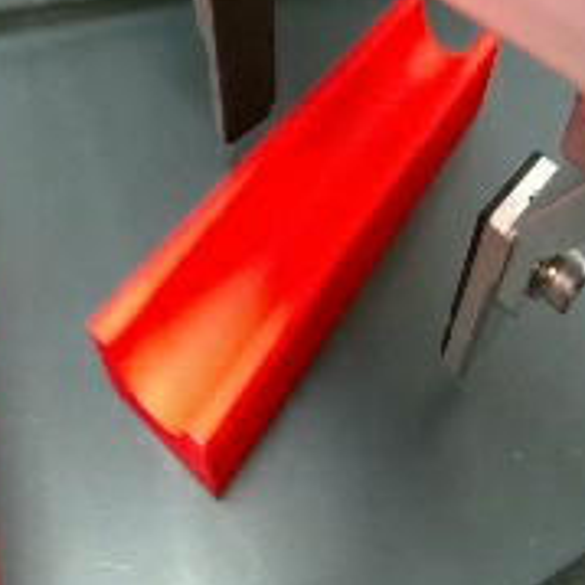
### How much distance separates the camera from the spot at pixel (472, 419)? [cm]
around 13.7 cm

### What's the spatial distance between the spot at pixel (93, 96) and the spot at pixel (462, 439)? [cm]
around 15.9 cm

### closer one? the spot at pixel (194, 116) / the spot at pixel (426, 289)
the spot at pixel (426, 289)

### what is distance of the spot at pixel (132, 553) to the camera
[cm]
around 11.9 cm

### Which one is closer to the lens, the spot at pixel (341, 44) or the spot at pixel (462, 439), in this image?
the spot at pixel (462, 439)

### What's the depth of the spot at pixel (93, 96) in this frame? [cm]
around 19.5 cm

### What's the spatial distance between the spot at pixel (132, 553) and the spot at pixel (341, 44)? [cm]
around 16.7 cm

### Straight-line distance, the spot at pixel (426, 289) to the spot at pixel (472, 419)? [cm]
around 3.4 cm

